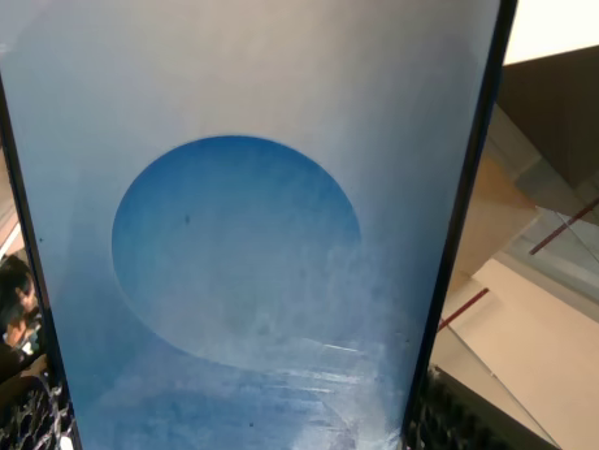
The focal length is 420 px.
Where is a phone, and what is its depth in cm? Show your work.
Pixel: (243, 135)
Edges: (24, 234), (459, 234)
Size in the image = 459 - 24 = 435 px
Real size ≈ 7.9 cm
Distance = focal length × real size / size in the image = 420 × 7.9 / 435 = 7.6 cm
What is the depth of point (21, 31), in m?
0.064
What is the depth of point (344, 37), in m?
0.064
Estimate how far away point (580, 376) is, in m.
2.054
